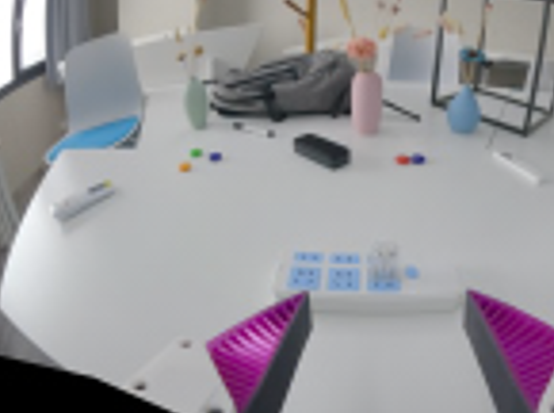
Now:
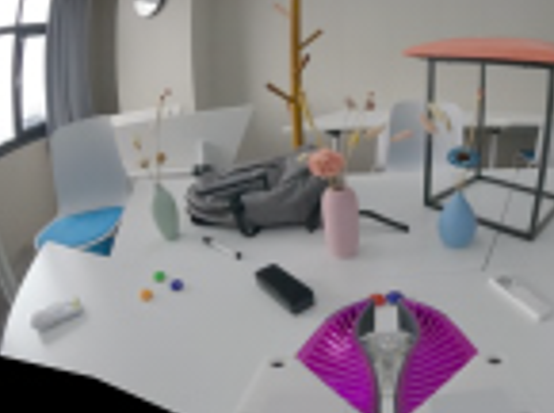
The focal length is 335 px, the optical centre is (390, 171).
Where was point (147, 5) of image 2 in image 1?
out of view
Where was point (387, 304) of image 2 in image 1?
[412, 163]
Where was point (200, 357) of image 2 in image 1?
[248, 204]
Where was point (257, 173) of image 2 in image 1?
[284, 68]
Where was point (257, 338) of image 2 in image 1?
[301, 186]
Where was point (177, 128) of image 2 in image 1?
[187, 46]
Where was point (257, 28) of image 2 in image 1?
out of view
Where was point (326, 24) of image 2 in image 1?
out of view
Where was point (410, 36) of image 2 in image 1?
out of view
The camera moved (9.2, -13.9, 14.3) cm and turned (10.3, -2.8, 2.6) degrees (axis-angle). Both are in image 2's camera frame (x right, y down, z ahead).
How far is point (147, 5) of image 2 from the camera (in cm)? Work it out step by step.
In image 1: out of view, so can't triangulate
Depth by eye ≈ 224.8 cm
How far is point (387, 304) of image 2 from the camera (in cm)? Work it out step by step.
In image 1: (412, 163)
Lens distortion: too large to triangulate
Depth by eye ≈ 59.0 cm
